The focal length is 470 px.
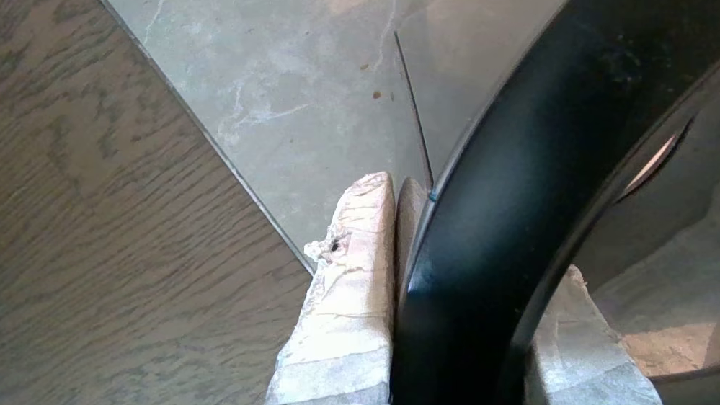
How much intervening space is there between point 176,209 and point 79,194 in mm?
88

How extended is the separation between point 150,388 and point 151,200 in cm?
18.9

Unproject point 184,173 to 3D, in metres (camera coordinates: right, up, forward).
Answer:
(-0.152, 0.025, 0.421)

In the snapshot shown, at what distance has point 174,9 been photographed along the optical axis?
39.6 centimetres

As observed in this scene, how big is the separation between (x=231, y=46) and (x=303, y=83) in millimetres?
65

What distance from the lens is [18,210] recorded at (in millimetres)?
446

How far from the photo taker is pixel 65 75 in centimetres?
41.7

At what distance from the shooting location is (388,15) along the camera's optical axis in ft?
1.25

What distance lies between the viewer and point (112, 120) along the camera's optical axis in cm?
42.0

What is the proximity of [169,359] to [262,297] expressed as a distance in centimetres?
11.6

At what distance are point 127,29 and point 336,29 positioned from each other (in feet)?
0.57

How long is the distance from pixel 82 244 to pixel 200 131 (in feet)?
0.52

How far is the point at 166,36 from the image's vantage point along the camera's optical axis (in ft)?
1.31

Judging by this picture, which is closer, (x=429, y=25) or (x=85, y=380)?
(x=429, y=25)

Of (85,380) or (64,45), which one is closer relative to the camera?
(64,45)

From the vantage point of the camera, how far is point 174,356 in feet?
1.50

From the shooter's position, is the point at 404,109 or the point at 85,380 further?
the point at 85,380

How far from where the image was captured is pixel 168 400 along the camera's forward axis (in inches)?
18.46

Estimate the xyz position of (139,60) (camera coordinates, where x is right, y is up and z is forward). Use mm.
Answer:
(-183, 118, 407)

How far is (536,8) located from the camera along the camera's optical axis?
36.5 cm

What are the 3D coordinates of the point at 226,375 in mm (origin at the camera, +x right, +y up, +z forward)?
(-128, -167, 456)
